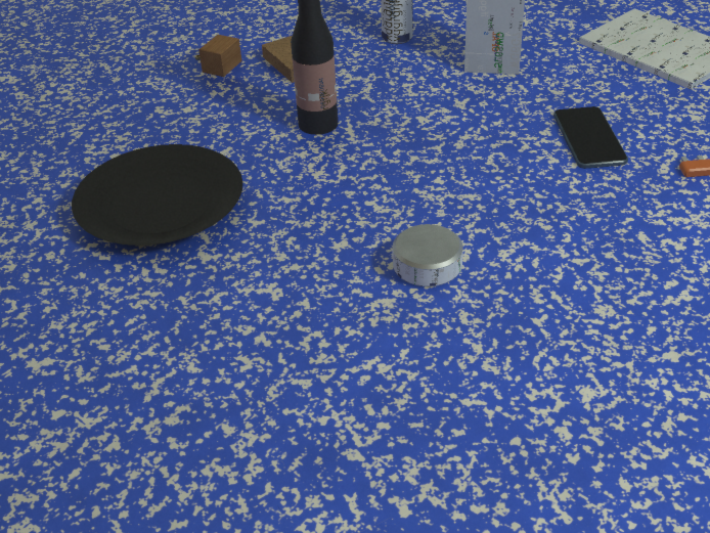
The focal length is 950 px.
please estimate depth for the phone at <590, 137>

Approximately 135cm.

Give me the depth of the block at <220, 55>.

Approximately 152cm.

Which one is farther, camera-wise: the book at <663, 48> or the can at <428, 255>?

The book.

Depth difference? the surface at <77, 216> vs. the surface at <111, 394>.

Approximately 21cm.

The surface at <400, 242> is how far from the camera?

Approximately 115cm.

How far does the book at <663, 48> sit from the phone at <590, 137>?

Approximately 30cm.

